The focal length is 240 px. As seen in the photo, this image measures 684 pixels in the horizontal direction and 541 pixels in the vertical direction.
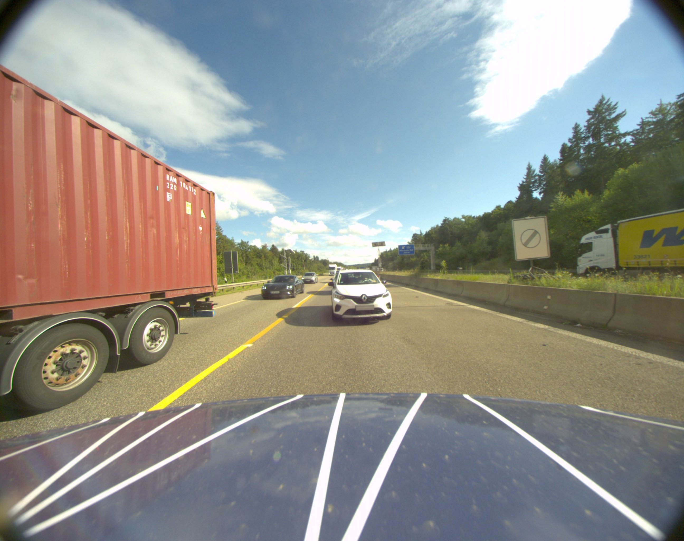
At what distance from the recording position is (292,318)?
869 cm

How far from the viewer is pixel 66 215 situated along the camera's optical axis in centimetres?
294

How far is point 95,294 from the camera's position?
327cm

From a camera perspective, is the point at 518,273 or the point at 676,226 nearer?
the point at 676,226

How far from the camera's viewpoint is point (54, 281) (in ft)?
9.18

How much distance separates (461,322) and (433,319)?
793 millimetres

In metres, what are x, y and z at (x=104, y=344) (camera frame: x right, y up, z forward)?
(-3.33, -0.99, 3.34)

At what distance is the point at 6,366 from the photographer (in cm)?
240

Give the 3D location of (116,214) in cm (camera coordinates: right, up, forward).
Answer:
(-340, 88, 360)

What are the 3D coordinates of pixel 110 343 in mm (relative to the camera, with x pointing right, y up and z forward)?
(-3395, -1020, 3505)

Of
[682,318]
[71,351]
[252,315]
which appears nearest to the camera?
[71,351]

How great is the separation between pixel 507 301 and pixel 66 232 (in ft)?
37.8

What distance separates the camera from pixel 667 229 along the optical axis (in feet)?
42.2

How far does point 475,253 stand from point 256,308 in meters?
56.7

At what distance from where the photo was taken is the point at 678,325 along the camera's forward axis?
14.6 feet

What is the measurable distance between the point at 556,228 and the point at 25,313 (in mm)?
41633

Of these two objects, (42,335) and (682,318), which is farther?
(682,318)

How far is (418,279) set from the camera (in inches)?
803

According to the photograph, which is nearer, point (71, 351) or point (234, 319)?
point (71, 351)

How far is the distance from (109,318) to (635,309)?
32.1 feet

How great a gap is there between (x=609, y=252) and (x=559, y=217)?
59.5 ft

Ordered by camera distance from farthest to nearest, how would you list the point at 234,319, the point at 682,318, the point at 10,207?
the point at 234,319 → the point at 682,318 → the point at 10,207

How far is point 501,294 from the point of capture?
9.50 meters
